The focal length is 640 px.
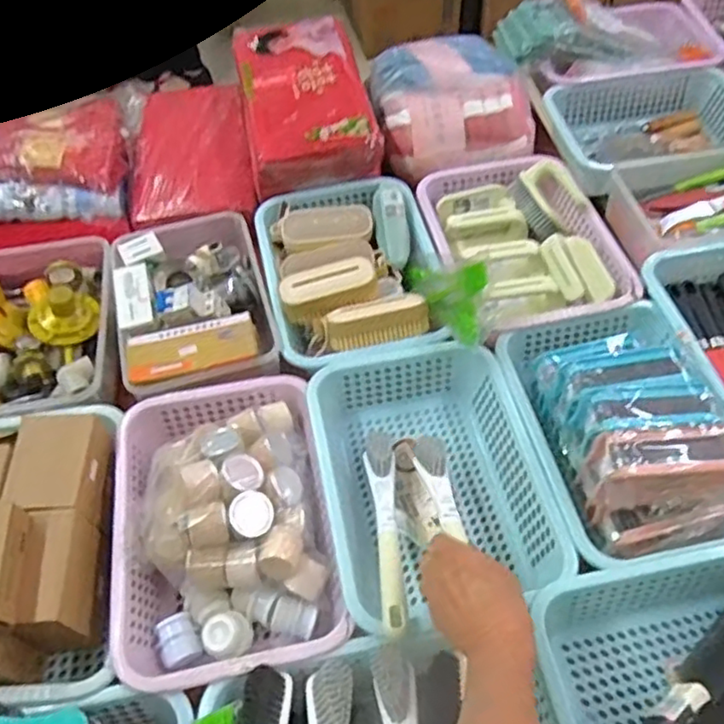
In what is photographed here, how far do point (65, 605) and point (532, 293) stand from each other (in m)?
0.633

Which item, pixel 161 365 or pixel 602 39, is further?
pixel 602 39

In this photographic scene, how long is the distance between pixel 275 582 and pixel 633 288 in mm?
550

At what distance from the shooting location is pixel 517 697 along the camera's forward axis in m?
0.397

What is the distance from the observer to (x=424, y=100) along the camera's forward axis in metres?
0.966

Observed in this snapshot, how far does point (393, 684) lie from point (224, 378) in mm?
375

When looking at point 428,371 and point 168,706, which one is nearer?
point 168,706

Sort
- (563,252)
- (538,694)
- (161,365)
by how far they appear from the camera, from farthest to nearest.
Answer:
(563,252), (161,365), (538,694)

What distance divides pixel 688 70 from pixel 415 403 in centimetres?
81.6

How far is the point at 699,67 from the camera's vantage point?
1111 millimetres

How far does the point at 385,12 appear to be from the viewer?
2.123 meters

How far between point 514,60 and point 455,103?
0.668 ft

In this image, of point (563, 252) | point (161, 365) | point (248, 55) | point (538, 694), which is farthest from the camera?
point (248, 55)

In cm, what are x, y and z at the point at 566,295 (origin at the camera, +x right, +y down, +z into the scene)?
(26.1, -8.5, 81.5)

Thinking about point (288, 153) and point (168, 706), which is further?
point (288, 153)

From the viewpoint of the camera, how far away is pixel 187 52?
2.023m

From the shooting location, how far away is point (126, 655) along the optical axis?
22.37 inches

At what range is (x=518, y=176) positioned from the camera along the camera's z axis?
0.948 metres

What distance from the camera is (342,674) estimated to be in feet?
1.824

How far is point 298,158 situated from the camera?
883 millimetres

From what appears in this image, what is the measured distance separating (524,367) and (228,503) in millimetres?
394

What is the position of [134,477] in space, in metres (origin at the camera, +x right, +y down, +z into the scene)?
(-0.246, 0.126, 0.690)

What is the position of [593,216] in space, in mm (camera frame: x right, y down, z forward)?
(319, -201, 882)
